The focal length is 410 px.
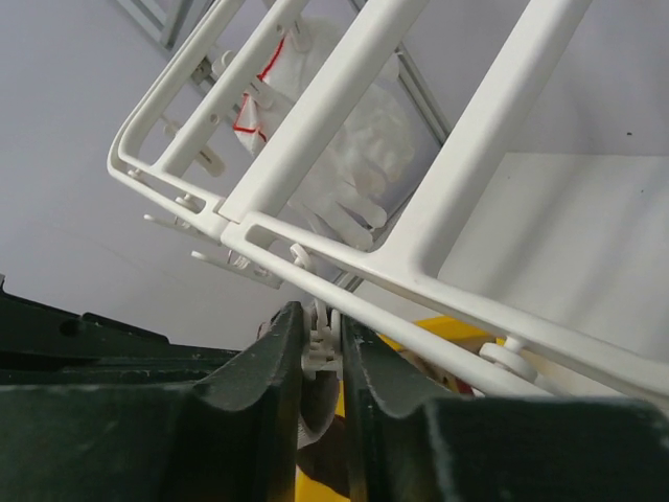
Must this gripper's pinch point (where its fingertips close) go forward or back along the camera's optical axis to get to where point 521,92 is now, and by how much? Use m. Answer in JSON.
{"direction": "back", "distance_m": 0.025}

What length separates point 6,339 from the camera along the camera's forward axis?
0.160 metres

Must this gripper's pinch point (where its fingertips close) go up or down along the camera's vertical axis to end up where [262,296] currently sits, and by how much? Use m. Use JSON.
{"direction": "down", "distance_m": 0.057}

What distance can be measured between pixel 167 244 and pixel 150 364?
1.733 feet

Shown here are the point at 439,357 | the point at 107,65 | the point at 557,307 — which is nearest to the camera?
the point at 439,357

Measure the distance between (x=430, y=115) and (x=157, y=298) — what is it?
609 mm

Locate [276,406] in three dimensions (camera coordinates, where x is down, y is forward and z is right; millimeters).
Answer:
(24, 64, -9)

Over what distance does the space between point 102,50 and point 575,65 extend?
2.068 ft

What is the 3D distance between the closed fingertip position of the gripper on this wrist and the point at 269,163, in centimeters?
6.9

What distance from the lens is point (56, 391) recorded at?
34 millimetres

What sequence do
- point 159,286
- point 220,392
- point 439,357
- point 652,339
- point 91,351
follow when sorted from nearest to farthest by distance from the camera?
1. point 220,392
2. point 439,357
3. point 91,351
4. point 652,339
5. point 159,286

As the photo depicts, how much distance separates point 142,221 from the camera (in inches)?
24.82

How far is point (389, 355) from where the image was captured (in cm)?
9.4

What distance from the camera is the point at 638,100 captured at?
506 mm

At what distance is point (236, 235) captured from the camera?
16.3cm

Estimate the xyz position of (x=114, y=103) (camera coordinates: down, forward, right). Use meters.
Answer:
(-0.213, 0.571, -0.310)

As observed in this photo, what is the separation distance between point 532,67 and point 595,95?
53.2cm

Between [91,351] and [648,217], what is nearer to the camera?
[91,351]

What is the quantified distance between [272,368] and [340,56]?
150 mm

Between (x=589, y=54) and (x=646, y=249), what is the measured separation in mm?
249

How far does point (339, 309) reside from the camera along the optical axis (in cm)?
12.4

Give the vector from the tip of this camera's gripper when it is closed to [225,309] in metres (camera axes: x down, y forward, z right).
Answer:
(0.077, 0.583, -0.191)

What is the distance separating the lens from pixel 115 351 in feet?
0.572

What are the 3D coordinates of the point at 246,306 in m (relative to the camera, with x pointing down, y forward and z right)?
(0.096, 0.749, -0.161)

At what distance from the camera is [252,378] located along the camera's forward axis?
0.265 ft

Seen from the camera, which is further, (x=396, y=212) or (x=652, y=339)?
(x=396, y=212)

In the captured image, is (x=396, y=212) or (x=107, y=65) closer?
(x=107, y=65)
